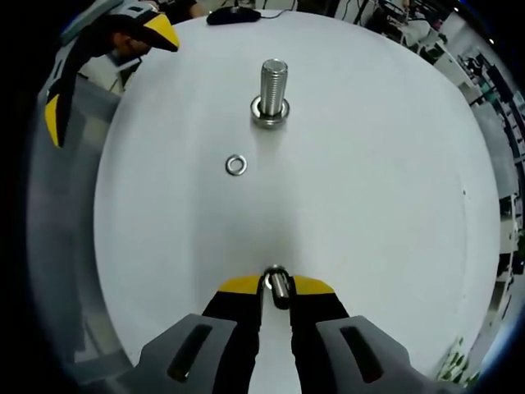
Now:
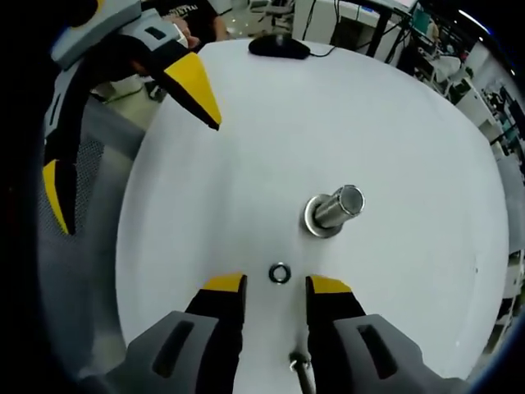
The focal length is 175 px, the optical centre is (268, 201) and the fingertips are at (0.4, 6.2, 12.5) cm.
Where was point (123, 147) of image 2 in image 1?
[101, 114]
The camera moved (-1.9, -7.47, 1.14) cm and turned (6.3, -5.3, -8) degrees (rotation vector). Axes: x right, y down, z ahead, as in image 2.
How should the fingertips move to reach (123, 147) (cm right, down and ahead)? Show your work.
Same point in image 1: (101, 114)
Lens distortion: too large to triangulate
Depth by eye ≈ 17.3 cm
Right of the camera ≈ -20.3 cm
Down from the camera ≈ -7.5 cm
From the fingertips = (right, down, depth) - fingertips = (-20.3, -7.5, 17.3) - (0.4, 6.2, 12.5) = (-20.7, -13.7, 4.8) cm
Would closing now pinch that exact spot? no
